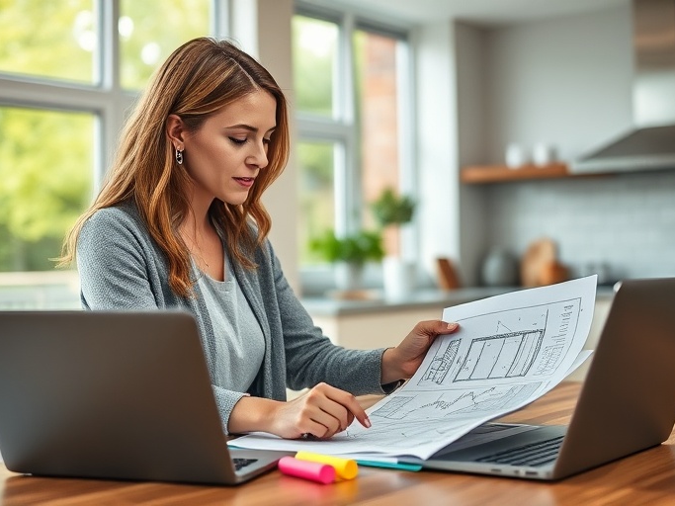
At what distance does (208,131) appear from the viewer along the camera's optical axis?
1692mm

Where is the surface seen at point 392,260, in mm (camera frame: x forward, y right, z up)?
(5358, 313, -42)

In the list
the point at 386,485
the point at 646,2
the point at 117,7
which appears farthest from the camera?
the point at 646,2

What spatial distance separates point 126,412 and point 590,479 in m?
0.53

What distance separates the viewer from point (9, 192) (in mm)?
3989

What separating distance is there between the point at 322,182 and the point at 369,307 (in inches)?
49.6

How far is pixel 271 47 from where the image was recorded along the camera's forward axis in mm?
4431

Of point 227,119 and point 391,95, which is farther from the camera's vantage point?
point 391,95

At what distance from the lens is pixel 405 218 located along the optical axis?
17.4 feet

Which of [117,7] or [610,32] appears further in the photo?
[610,32]

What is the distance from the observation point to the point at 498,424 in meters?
1.44

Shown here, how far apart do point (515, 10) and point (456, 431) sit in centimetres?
477

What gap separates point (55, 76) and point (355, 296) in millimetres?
1810

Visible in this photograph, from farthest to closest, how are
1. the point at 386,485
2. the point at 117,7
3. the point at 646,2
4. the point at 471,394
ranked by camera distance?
1. the point at 646,2
2. the point at 117,7
3. the point at 471,394
4. the point at 386,485

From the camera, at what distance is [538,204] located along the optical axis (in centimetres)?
583

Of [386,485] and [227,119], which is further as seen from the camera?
[227,119]

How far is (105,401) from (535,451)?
20.9 inches

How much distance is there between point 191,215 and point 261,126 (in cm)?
24

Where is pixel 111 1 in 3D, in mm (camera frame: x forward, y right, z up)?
(4188, -998, 1110)

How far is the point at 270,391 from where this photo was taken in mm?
1825

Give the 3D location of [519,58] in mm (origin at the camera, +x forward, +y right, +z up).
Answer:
(5913, 1135, 1212)

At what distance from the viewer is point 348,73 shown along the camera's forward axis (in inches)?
219

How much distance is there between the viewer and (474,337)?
142cm
